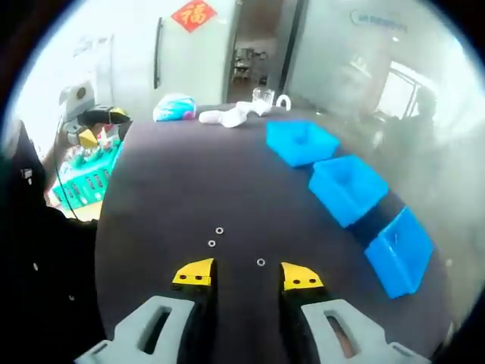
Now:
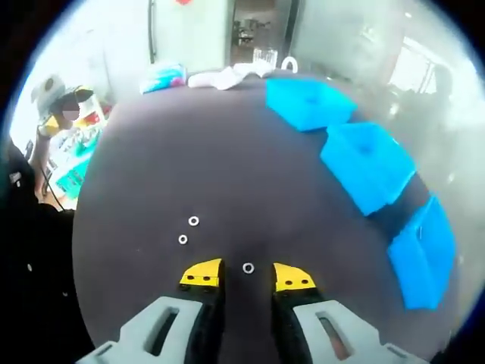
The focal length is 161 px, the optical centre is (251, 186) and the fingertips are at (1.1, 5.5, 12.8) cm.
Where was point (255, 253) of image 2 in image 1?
[263, 254]
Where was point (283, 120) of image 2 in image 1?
[279, 158]
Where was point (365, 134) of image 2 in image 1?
[344, 167]
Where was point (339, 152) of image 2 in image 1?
[323, 184]
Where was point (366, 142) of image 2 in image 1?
[345, 174]
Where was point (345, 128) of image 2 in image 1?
[328, 164]
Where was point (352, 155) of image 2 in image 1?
[331, 185]
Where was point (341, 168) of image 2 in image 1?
[324, 195]
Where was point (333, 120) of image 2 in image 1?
[318, 156]
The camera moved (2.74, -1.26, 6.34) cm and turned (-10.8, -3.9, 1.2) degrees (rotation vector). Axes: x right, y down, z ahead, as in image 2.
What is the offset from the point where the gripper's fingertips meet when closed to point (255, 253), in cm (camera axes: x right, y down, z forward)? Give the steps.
Match in image 1: (263, 254)
Lens distortion: small
Corrected for the turn = (263, 254) rotated by (10.8, 3.9, -1.2) degrees = (274, 221)
Shift in y = 221 - 253 = -32 px
Pixels from centre = 221 - 186 = 35 px
Depth = (focal length * move down - pixels from centre * move ahead) / shift = (161 * (-1.26) - 35 * 6.34) / (-32) = (-202.86 - 221.9) / (-32) = -424.76 / (-32) = 13.3 cm
Right of the camera ~ 0.4 cm
Down from the camera ~ 6.0 cm
Offset = (right, down, depth) - fingertips = (0.4, 6.0, 13.3) - (1.1, 5.5, 12.8) = (-0.7, 0.5, 0.5) cm
Between the fingers? maybe
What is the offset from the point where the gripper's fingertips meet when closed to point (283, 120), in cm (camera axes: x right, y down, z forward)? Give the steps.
Match in image 1: (279, 158)
Lens distortion: small
Corrected for the turn = (279, 158) rotated by (10.8, 3.9, -1.2) degrees = (291, 124)
Shift in x = 291 - 283 = 8 px, too small to triangulate
Estimated depth ~ 25.7 cm
Right of the camera ~ 5.6 cm
Down from the camera ~ -11.3 cm
Offset = (right, down, depth) - fingertips = (5.6, -11.3, 25.7) - (1.1, 5.5, 12.8) = (4.5, -16.8, 12.9) cm
Between the fingers? no
